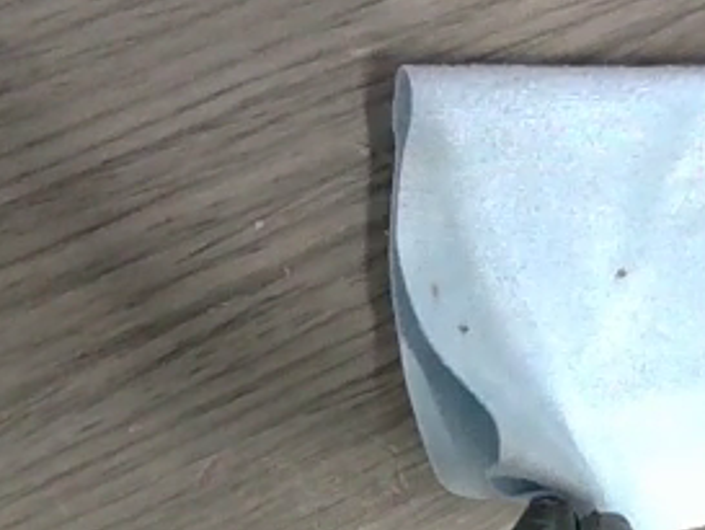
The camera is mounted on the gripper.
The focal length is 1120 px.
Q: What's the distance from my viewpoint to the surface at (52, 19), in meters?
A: about 0.112m
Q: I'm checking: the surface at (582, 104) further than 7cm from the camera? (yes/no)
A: yes
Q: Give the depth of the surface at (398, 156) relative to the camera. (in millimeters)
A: about 125mm
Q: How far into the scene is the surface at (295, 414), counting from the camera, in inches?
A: about 5.4in
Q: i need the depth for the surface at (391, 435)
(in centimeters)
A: about 14.4cm
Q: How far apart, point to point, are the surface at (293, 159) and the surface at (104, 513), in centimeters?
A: about 4.8cm
